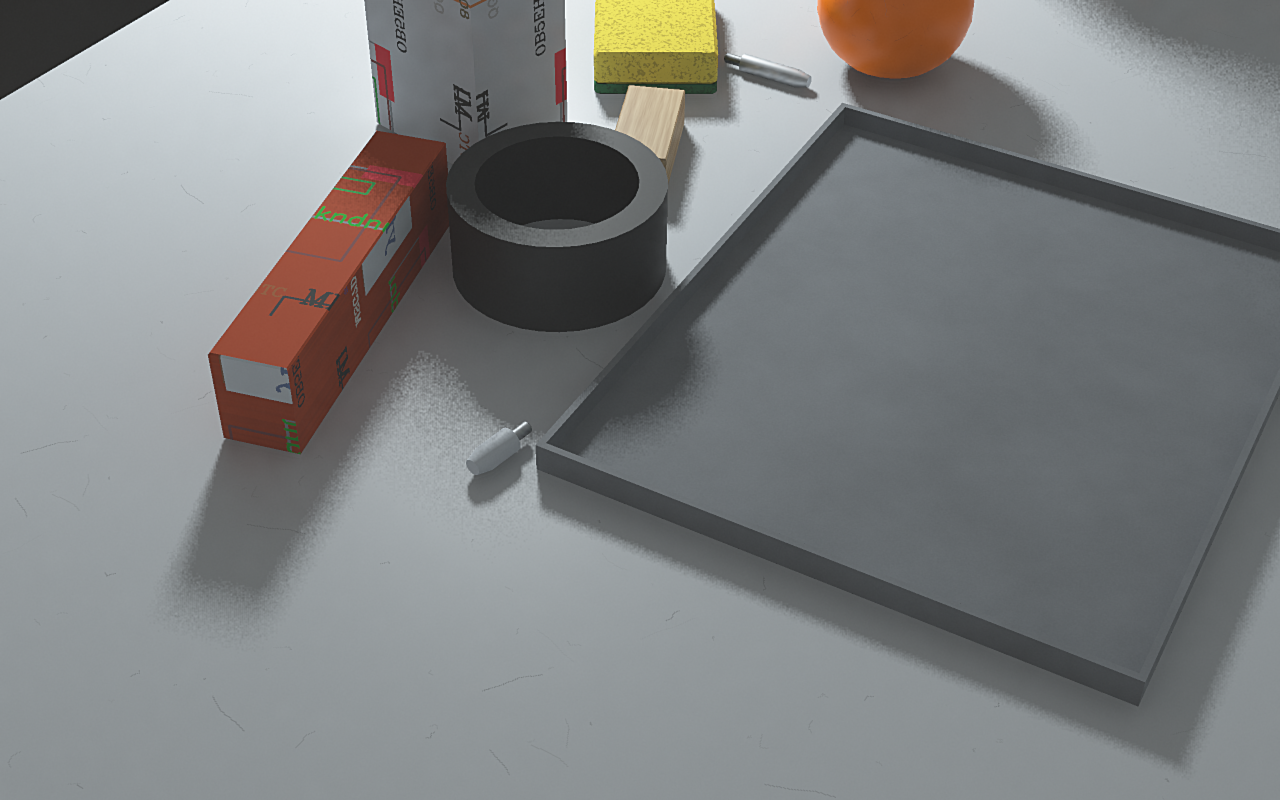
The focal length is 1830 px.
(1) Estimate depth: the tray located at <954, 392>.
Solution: It's roughly 80 centimeters from the lens.
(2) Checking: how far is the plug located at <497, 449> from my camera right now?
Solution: About 76 centimeters from the camera.
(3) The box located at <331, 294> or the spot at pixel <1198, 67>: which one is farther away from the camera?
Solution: The spot at pixel <1198, 67>, by depth.
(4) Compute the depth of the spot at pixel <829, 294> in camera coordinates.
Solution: Maybe 86 centimeters.
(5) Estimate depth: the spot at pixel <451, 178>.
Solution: It's 85 centimeters away.
